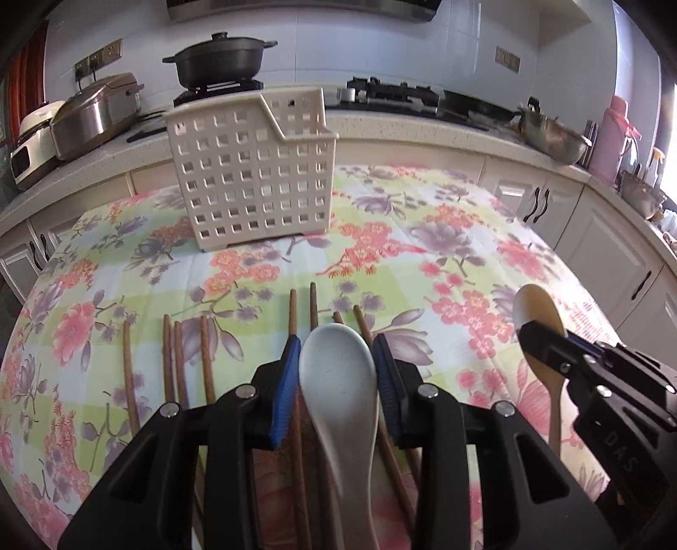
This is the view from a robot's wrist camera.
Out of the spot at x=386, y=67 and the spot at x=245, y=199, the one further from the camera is the spot at x=386, y=67.
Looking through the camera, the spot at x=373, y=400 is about 10.5 cm away.
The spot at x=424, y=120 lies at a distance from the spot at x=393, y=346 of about 43.2 cm.
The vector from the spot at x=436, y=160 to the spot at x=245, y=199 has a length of 40.4 cm.
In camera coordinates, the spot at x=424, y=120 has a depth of 40.8 cm.
